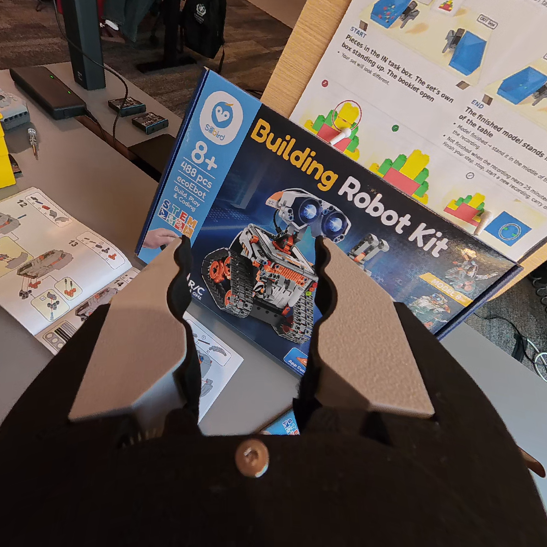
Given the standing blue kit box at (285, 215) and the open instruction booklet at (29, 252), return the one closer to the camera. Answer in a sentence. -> Between the open instruction booklet at (29, 252) and the standing blue kit box at (285, 215), the nearer to the camera turns out to be the standing blue kit box.
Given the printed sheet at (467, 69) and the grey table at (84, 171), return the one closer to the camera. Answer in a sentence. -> Between the grey table at (84, 171) and the printed sheet at (467, 69), the nearer to the camera turns out to be the printed sheet.
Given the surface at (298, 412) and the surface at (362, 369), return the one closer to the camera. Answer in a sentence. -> Between the surface at (362, 369) and the surface at (298, 412), the nearer to the camera turns out to be the surface at (362, 369).
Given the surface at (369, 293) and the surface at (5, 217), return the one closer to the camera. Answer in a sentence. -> Between the surface at (5, 217) and the surface at (369, 293), the nearer to the camera turns out to be the surface at (369, 293).
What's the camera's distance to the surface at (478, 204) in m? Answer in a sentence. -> From the viewpoint of this photo, the surface at (478, 204) is 0.295 m away.
